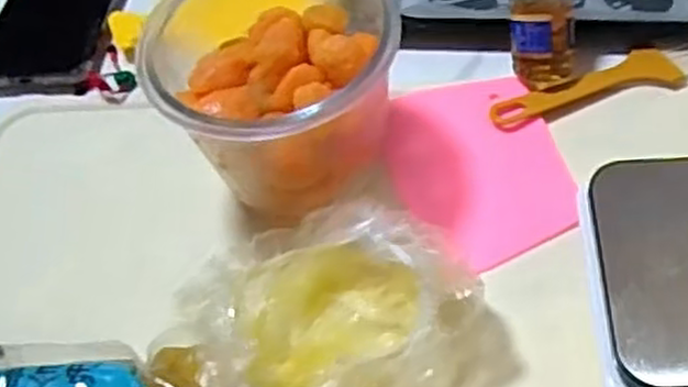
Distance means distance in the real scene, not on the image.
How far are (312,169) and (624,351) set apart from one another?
170 mm

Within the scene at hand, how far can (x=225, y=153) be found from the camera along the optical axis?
0.412m

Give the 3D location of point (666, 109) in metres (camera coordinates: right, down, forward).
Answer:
(0.192, -0.049, 0.466)

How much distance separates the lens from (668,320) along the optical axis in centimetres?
35.7

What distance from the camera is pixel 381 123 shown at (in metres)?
0.441

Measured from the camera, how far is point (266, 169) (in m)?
0.420

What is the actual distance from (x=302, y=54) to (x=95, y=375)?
0.563ft

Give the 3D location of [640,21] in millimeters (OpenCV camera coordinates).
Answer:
(193, -112, 509)

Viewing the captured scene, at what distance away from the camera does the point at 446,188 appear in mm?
454

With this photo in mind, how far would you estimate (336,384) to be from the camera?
1.252 ft

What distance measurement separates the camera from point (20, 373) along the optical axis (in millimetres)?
382

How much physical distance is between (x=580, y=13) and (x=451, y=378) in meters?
0.262

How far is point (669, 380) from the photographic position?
0.345 metres

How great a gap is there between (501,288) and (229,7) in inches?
9.09

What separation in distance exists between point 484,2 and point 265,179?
215mm

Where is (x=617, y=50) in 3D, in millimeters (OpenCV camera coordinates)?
(172, -90, 494)

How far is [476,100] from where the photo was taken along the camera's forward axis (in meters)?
0.487
